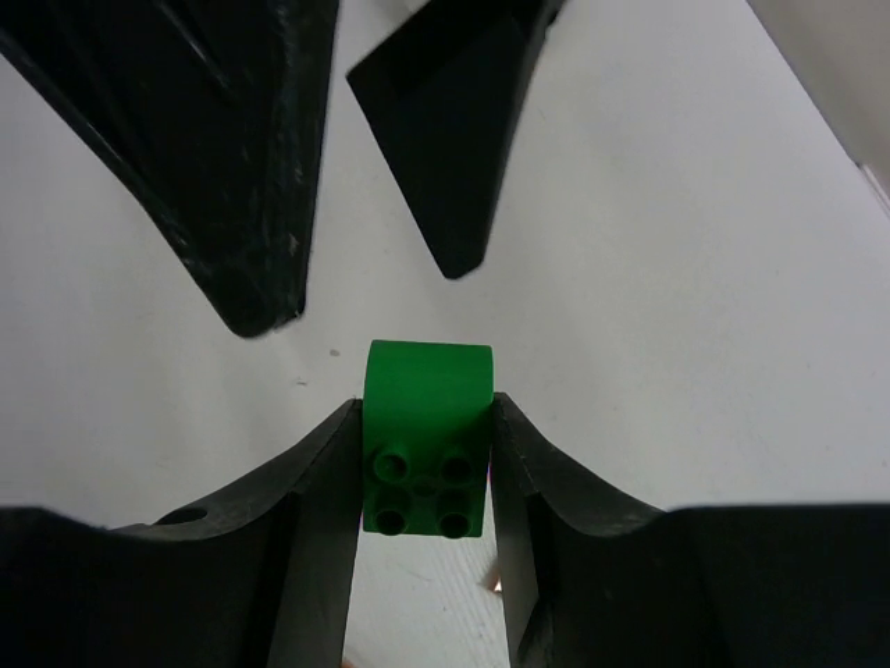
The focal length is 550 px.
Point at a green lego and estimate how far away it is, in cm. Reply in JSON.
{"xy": [427, 390], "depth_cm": 13.2}
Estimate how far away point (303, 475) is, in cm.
9.0
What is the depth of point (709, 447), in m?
0.370
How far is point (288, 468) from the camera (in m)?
0.095
